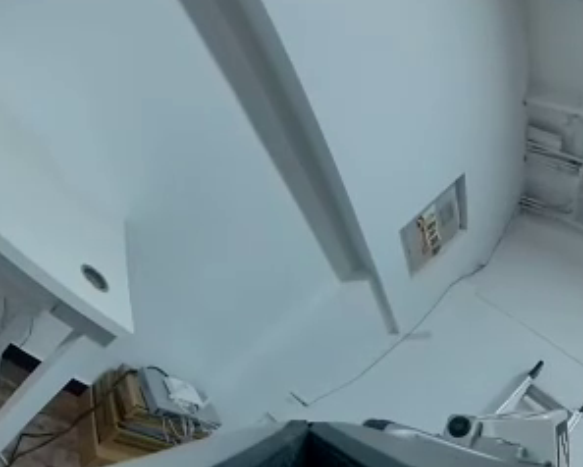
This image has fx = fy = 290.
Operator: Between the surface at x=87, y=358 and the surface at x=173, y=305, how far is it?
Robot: 26.3 inches
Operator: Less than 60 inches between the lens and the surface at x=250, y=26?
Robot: Yes
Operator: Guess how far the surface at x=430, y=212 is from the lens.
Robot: 59.7 inches
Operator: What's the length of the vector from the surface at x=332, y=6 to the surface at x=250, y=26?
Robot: 10.4 inches
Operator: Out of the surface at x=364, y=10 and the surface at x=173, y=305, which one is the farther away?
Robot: The surface at x=173, y=305
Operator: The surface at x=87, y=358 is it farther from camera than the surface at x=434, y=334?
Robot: No
